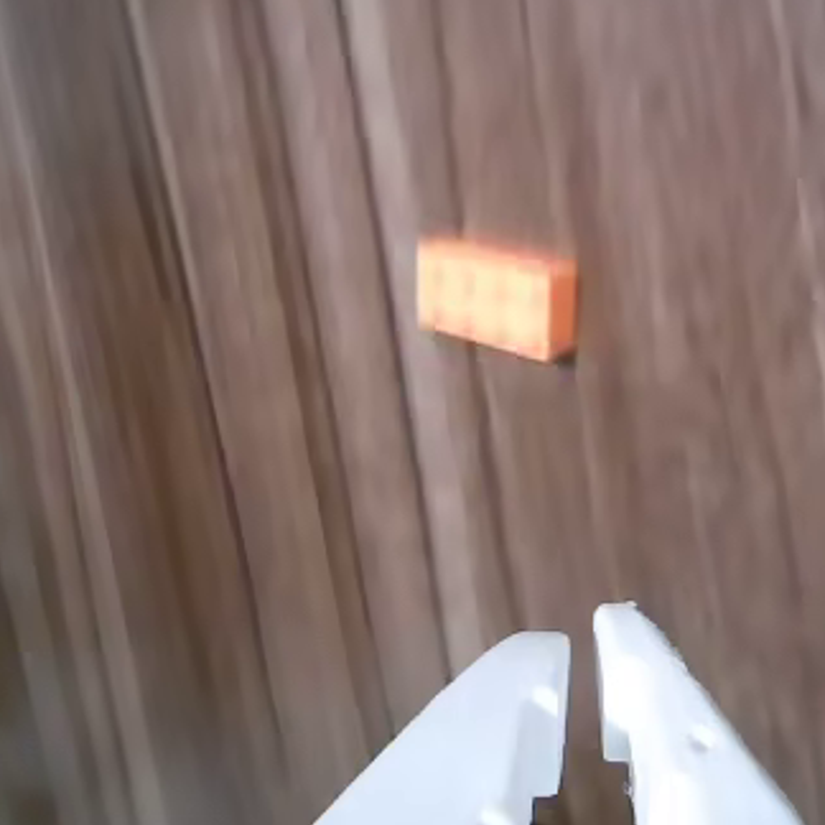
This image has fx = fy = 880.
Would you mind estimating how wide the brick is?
about 1.9 cm
